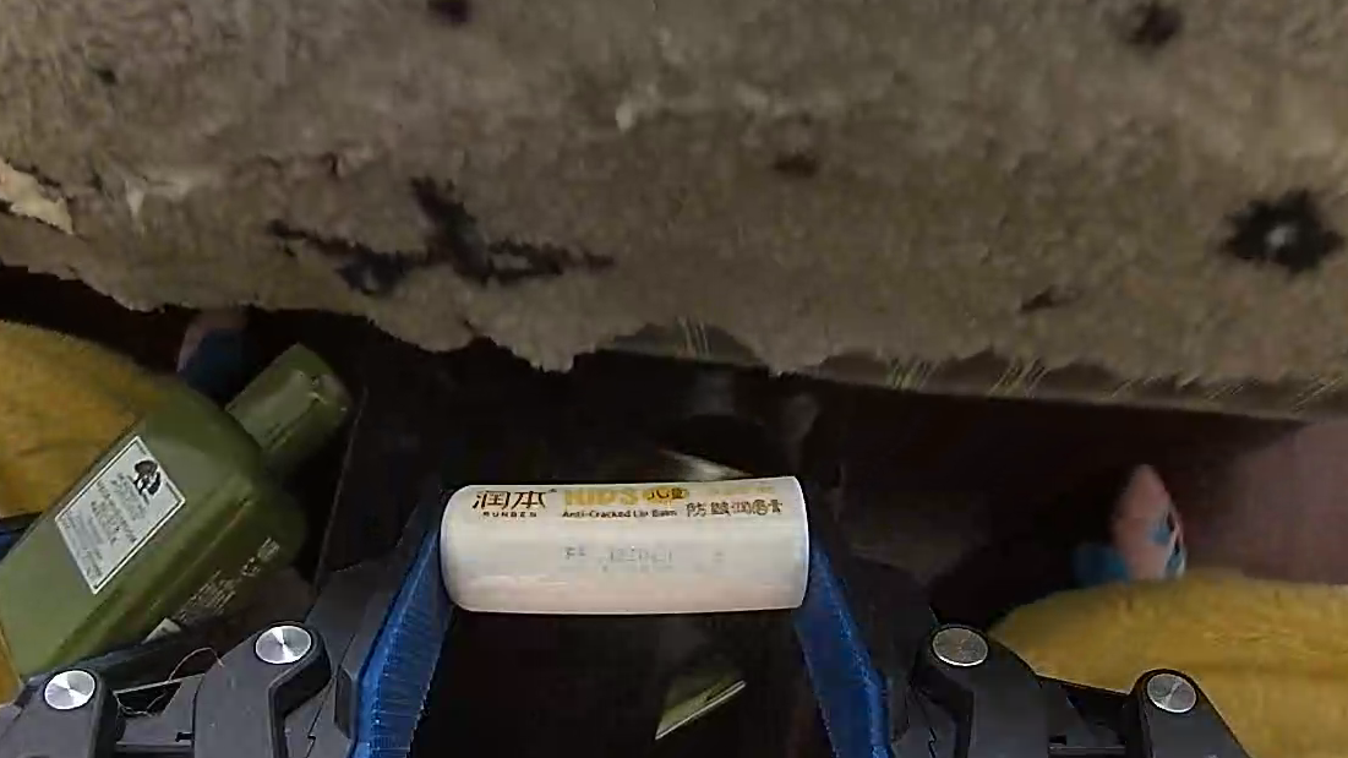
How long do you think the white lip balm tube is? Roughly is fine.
It comes to about 2 inches.
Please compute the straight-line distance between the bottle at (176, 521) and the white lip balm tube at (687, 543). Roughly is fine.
Roughly 4 inches.
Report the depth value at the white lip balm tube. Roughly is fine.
4 inches or so.
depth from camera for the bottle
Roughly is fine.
I'd say 5 inches.
